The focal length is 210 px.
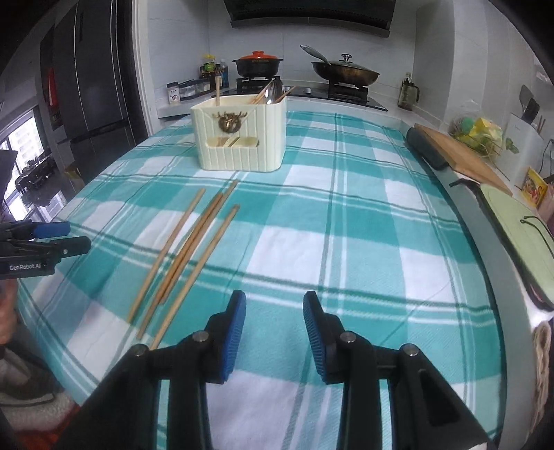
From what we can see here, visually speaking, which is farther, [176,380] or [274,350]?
[274,350]

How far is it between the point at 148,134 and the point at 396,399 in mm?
1084

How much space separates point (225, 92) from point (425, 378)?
1.07 meters

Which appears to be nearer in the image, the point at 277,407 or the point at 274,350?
the point at 277,407

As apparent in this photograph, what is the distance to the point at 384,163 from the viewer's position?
401 mm

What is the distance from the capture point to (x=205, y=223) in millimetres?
267

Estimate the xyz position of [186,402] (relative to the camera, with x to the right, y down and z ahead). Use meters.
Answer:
(-0.025, 0.047, 0.044)

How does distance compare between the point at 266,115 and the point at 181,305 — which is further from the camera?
the point at 266,115

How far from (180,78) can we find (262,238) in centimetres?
109.5

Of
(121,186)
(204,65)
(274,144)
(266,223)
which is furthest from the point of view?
(204,65)

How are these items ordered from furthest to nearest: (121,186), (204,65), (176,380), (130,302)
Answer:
1. (204,65)
2. (121,186)
3. (130,302)
4. (176,380)

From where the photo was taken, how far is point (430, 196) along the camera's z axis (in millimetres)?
327

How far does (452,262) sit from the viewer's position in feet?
0.71

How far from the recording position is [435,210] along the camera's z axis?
11.55 inches

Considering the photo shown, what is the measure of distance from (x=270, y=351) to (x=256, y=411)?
0.05m

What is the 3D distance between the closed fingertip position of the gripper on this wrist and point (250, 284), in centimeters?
8.3

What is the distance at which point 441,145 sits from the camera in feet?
1.12

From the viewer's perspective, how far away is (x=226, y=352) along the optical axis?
0.07 meters

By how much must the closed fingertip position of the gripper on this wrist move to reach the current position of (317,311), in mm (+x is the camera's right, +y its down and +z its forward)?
(21, -1, -30)

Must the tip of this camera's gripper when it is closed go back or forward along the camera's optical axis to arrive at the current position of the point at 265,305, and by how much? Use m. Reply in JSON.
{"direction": "forward", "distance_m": 0.063}

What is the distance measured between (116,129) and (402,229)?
124.0cm

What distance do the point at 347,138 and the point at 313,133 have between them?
91 millimetres

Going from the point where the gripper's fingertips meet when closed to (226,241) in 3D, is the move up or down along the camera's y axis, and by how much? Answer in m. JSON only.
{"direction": "up", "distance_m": 0.034}

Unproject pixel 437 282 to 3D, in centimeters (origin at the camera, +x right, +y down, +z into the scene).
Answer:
(19.7, 5.2, 19.7)

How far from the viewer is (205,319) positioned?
0.18 meters

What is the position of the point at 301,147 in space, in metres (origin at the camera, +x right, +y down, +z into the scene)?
(0.063, -0.203, 0.440)

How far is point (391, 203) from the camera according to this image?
0.30 metres
